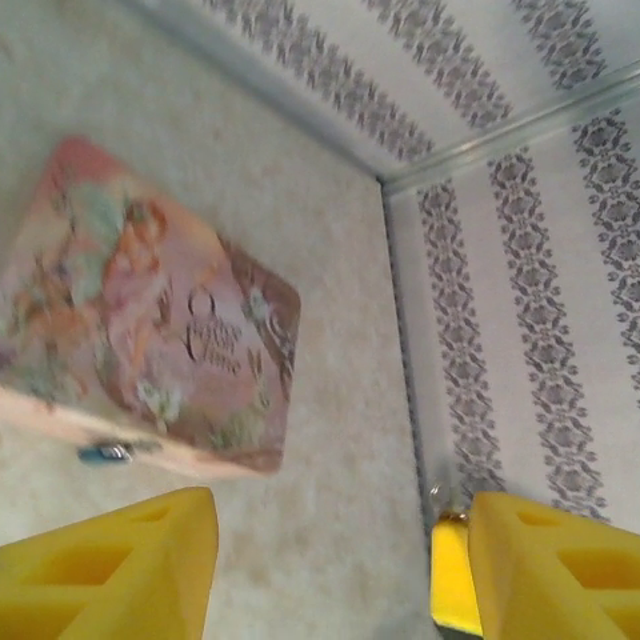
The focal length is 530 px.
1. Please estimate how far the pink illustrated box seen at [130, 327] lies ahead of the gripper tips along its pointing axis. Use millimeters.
Estimated 243 mm.
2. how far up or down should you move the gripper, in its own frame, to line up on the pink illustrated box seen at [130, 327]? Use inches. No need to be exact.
The up/down move of the end effector in its own frame that lines it up with the pink illustrated box seen at [130, 327] is 3 in down.
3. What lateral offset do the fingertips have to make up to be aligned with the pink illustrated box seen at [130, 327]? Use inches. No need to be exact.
6 in left to line up with the pink illustrated box seen at [130, 327].
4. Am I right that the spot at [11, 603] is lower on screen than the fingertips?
Yes.
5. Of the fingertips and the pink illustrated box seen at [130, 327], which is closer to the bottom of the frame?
The fingertips are closer to the bottom edge than the pink illustrated box seen at [130, 327].
